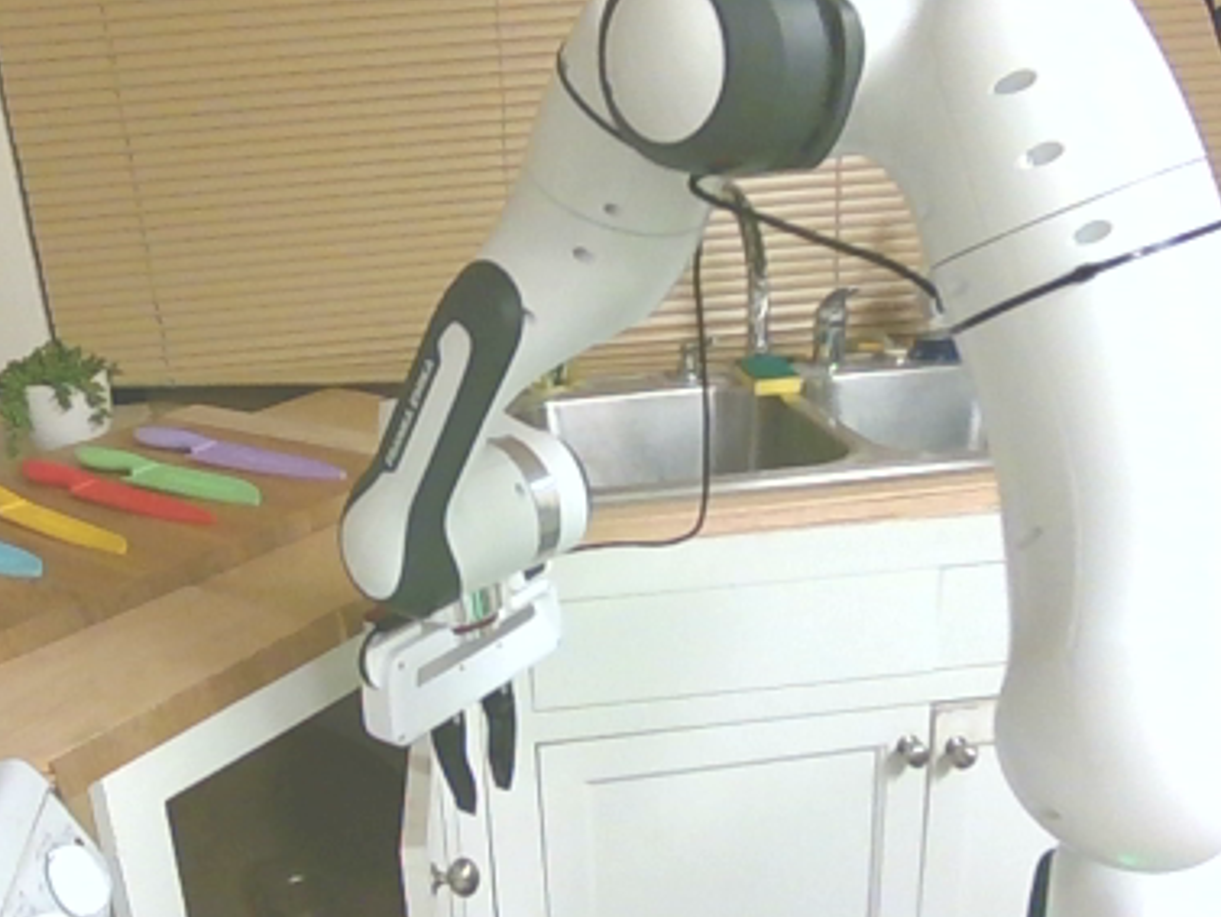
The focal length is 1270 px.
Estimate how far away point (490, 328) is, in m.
0.715
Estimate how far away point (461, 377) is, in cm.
73.8
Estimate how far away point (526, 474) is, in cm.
85.8
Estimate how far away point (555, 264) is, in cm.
70.3
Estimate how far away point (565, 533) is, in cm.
88.0
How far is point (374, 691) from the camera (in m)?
0.949
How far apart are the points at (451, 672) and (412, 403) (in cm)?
28.3
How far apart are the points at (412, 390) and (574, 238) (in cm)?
14.1
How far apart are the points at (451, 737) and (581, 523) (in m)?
0.227
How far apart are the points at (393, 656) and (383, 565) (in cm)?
14.0
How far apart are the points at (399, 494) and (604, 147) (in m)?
0.249
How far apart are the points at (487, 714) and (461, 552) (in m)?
0.265
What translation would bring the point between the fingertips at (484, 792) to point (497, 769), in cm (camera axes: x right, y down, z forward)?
1.1, -1.9, 0.1
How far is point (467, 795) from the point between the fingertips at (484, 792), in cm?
2.7
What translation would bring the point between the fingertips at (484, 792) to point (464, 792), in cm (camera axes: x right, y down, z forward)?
-1.6, -0.4, -2.3
